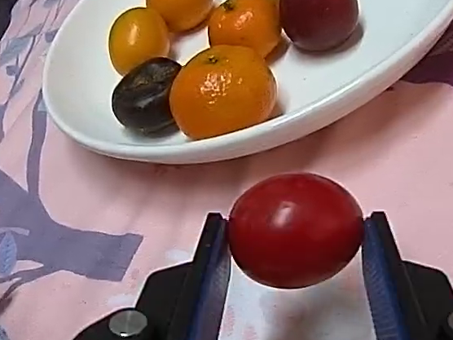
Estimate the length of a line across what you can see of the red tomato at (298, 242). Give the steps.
Physical span ≈ 2.8 cm
Edges: (281, 175), (310, 286)
Span in the image = √((310 - 281)² + (286 - 175)²) = 115 px
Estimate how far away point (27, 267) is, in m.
0.212
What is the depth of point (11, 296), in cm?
20.2
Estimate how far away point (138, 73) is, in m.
0.236
